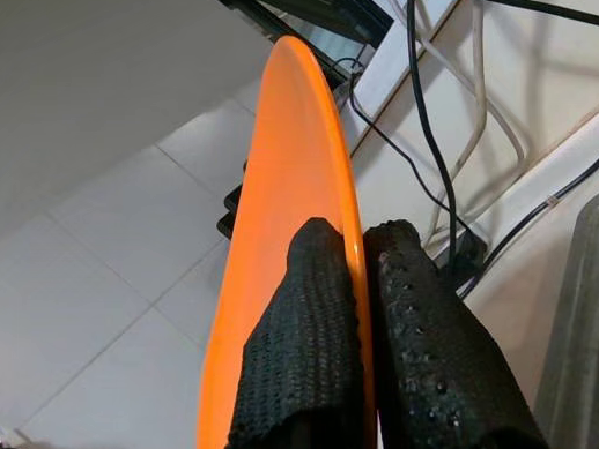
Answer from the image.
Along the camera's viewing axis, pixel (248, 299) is 25 cm out.
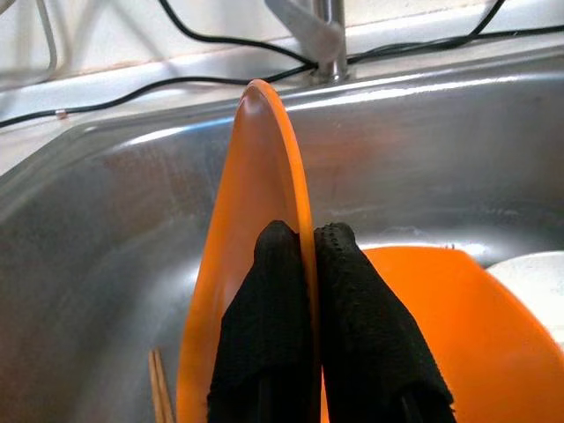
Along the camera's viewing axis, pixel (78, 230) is 27 cm out.
